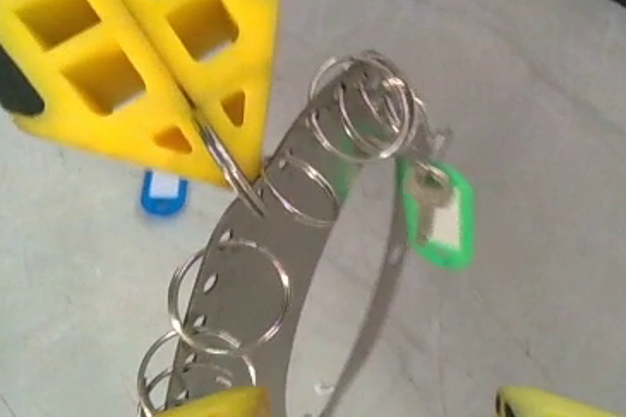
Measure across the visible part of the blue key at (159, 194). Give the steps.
Physical size ~ 2.5 cm
Endpoints: (141, 190), (186, 201)
Apparent size = sqrt((186 - 141)**2 + (201 - 190)**2) = 46 px
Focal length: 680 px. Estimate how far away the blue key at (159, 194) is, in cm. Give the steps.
Distance = focal length * physical size / apparent size = 680 * 2.5 / 46 = 37.0 cm
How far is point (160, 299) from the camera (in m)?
0.32
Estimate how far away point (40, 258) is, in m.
0.33
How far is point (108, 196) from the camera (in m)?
0.35
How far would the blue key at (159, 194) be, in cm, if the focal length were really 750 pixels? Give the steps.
Distance = focal length * physical size / apparent size = 750 * 2.5 / 46 = 40.8 cm
